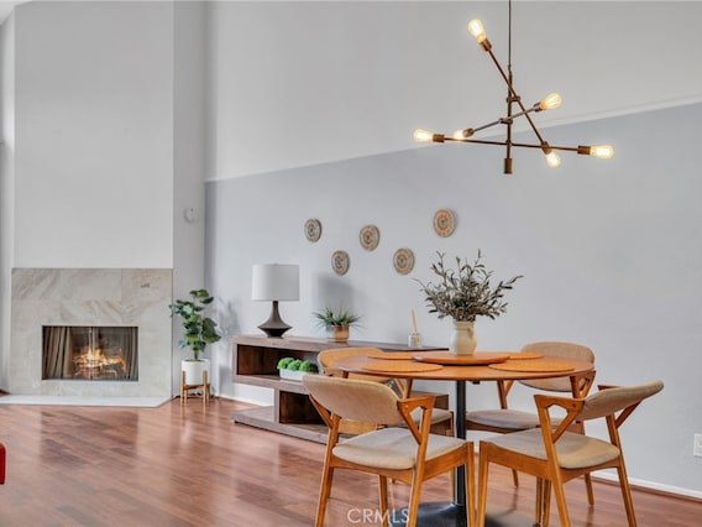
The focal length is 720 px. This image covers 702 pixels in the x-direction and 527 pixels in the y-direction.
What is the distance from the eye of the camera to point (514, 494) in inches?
152

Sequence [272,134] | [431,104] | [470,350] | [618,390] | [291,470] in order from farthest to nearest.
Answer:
[272,134], [431,104], [291,470], [470,350], [618,390]

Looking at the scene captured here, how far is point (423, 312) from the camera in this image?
17.1ft

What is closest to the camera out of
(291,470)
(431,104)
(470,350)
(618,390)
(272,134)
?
(618,390)

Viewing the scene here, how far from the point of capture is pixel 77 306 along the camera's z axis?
277 inches

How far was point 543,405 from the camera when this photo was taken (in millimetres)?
2706

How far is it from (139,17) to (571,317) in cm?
522

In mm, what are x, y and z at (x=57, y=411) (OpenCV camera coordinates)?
(-2543, 1279, 6202)

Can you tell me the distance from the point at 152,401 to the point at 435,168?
11.5ft

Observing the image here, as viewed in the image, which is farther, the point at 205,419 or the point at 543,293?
the point at 205,419

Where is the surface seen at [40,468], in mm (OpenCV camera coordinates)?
(-1849, 1217, 4259)

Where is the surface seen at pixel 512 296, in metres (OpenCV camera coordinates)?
(1.05, 0.21, 4.68)

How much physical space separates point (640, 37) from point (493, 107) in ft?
3.35

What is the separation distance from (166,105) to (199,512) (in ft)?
15.5

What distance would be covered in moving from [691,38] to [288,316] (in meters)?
3.84

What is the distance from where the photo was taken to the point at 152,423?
5702 millimetres

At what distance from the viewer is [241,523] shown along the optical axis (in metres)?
3.33

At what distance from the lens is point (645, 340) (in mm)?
4076

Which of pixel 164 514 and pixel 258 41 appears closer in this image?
pixel 164 514

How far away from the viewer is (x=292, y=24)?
6385mm

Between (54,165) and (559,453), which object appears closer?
(559,453)

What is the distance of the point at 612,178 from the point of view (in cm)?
422

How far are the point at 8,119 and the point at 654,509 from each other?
6.67m
